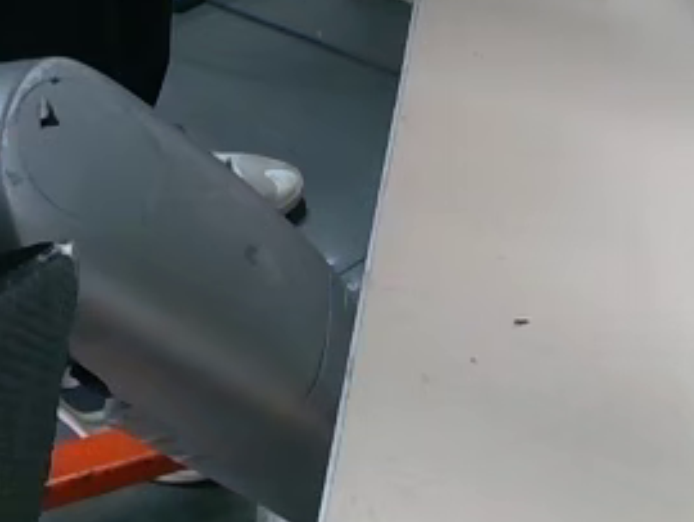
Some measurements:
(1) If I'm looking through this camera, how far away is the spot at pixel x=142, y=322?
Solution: 32.2 cm
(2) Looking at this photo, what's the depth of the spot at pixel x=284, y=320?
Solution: 36.9 cm
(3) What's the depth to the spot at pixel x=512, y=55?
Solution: 15.2 cm
